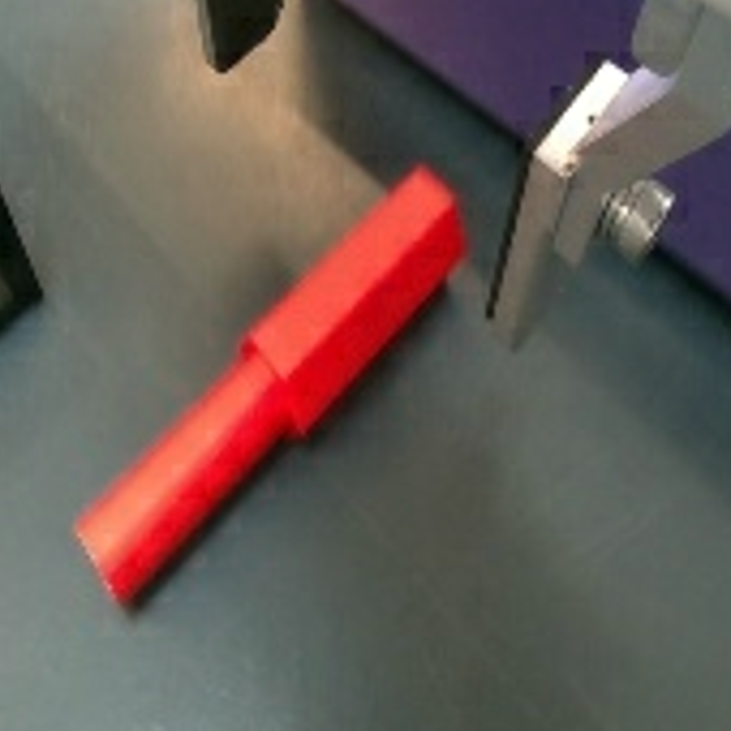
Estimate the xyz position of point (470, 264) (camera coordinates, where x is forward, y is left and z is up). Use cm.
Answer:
(17.9, -2.8, 2.0)

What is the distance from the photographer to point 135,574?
5.12 inches

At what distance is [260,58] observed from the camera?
20.8 cm

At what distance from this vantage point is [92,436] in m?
0.154

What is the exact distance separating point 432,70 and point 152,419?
0.115m

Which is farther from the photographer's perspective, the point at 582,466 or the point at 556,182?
the point at 582,466

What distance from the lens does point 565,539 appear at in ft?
0.492

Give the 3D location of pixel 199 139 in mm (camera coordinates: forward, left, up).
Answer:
(192, 49, 50)

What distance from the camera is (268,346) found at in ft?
0.466

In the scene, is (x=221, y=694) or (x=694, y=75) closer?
(x=694, y=75)

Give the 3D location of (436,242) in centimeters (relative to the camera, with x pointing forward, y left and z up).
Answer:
(15.9, -1.7, 2.2)

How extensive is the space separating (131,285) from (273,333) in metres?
0.051

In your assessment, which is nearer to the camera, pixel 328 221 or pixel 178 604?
pixel 178 604

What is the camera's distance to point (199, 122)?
0.640ft

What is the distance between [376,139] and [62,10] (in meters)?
0.114

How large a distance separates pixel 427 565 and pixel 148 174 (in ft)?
0.367

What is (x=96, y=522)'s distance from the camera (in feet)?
0.422

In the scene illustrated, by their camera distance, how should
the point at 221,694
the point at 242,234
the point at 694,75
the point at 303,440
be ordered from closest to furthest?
the point at 694,75, the point at 221,694, the point at 303,440, the point at 242,234

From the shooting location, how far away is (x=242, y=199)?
18.4 centimetres

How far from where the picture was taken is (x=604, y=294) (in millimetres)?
177

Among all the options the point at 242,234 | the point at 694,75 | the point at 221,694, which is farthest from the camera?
the point at 242,234

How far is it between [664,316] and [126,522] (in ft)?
0.442

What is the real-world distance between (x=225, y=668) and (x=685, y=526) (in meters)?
0.101
